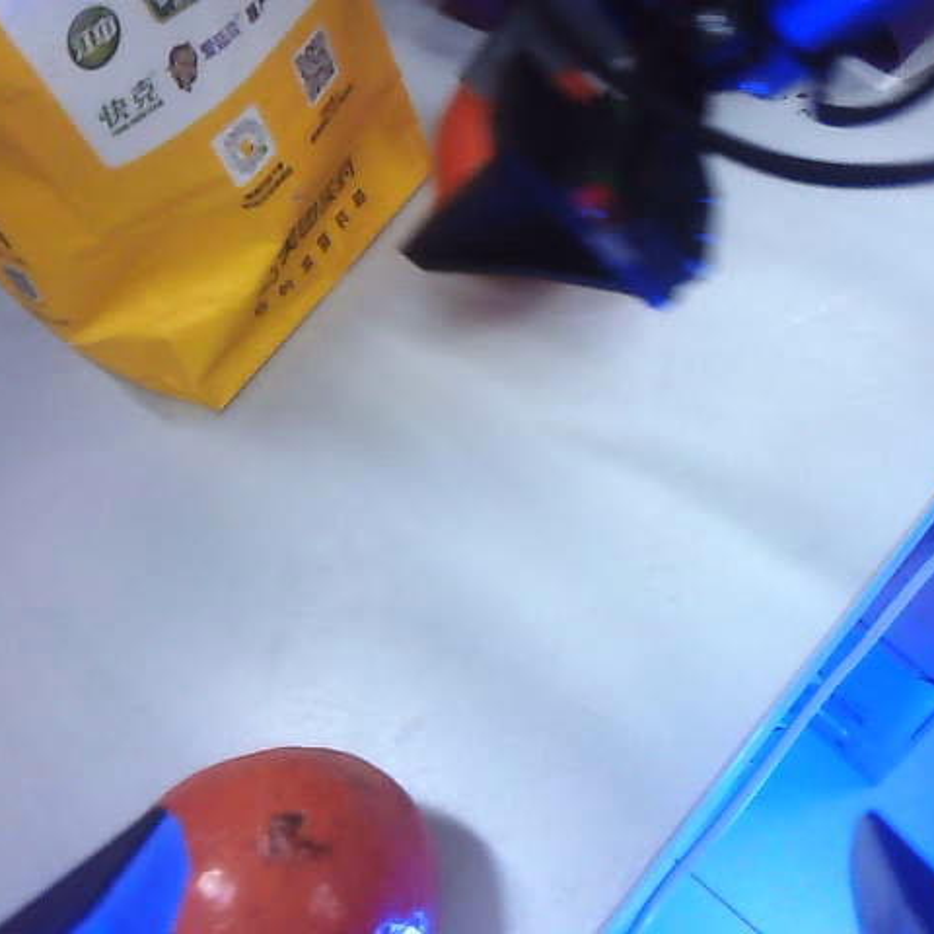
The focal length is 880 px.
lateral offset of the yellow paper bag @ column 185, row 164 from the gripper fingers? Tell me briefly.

From here, 11.7 cm to the left.

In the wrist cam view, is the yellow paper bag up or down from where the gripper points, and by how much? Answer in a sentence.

I'd say 3.0 cm up.

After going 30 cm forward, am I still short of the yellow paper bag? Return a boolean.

False

